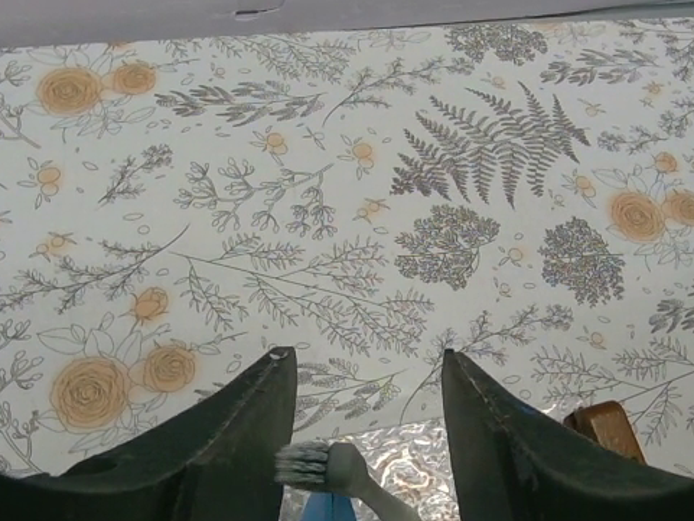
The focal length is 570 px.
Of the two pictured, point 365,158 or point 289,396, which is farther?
point 365,158

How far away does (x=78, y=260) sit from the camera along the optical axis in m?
0.33

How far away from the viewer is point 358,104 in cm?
39.9

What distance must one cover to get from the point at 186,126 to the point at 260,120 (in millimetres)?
48

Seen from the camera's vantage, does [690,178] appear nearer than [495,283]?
No

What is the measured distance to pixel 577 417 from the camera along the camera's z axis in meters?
0.24

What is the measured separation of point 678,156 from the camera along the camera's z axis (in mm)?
409

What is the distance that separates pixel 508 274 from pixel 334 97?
0.562 feet

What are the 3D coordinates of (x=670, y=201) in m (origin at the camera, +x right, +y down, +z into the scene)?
(0.229, -0.042, 0.391)

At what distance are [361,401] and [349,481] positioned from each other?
186 millimetres

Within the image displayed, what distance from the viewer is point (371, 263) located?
347 mm

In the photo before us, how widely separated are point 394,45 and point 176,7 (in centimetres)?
15.6

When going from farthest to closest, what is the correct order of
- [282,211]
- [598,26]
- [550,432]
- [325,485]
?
[598,26]
[282,211]
[325,485]
[550,432]

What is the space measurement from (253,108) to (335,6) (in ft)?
0.37

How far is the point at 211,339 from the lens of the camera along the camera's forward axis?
31.7cm

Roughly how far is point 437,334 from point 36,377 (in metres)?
0.22

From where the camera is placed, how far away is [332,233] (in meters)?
0.35

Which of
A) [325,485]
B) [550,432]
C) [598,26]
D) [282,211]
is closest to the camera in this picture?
[550,432]

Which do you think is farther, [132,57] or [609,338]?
[132,57]

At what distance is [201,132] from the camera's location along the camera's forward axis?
1.236 ft

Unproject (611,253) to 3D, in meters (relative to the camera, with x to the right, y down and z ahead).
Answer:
(0.175, -0.005, 0.367)

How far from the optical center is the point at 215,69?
400 millimetres

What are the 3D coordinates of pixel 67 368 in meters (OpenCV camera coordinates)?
(-0.149, 0.058, 0.303)
